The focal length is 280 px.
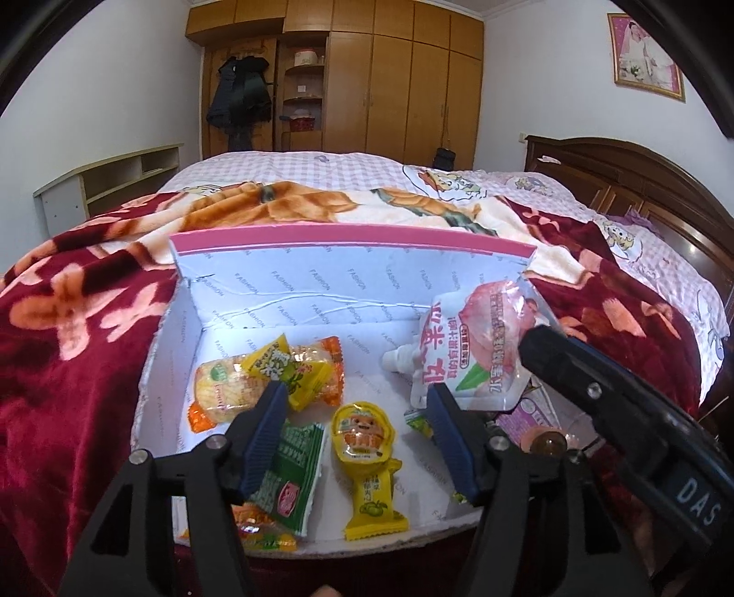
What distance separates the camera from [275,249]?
6.76 inches

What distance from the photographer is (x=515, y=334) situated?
0.124 metres

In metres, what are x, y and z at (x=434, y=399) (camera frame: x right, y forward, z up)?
(0.032, 0.105, -0.034)

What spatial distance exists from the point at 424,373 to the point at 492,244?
0.369 ft

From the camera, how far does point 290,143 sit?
2475 mm

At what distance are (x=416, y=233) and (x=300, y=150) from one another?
2889mm

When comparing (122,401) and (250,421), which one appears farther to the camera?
(122,401)

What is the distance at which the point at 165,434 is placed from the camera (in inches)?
4.95

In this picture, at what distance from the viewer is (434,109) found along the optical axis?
2.172m

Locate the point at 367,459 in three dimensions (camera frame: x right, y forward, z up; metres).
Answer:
(0.006, 0.132, -0.075)

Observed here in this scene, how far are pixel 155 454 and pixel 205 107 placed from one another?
140.74 inches

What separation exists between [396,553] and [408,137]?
9.708ft

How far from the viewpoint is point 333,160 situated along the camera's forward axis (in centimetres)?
84.2

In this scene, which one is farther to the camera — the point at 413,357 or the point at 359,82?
the point at 359,82

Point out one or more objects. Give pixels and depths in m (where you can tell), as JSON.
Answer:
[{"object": "dark wooden headboard", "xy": [642, 183]}, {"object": "yellow jelly snack", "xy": [367, 459], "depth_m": 0.132}, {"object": "red floral blanket", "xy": [82, 345]}, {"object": "yellow packet", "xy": [275, 367], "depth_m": 0.146}, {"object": "white box", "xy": [320, 285], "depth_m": 0.201}, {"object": "green packet", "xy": [288, 478], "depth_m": 0.104}]

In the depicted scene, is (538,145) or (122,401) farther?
(538,145)

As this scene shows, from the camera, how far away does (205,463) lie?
0.062m

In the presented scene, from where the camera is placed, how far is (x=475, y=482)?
61 mm
